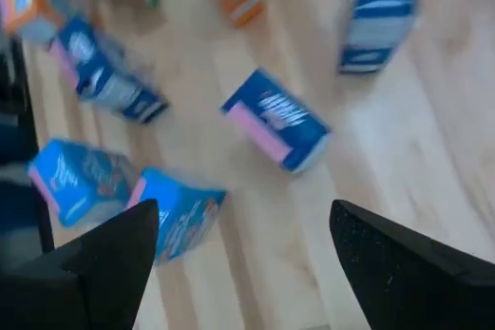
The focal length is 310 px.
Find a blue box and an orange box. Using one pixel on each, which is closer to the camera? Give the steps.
Blue box: at (383, 6), depth ≈ 20.4 cm
Orange box: at (242, 2), depth ≈ 32.3 cm
Depths: 20.4 < 32.3
Closer: blue box
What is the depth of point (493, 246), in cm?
26.5
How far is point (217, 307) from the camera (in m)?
0.325
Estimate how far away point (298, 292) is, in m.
0.304
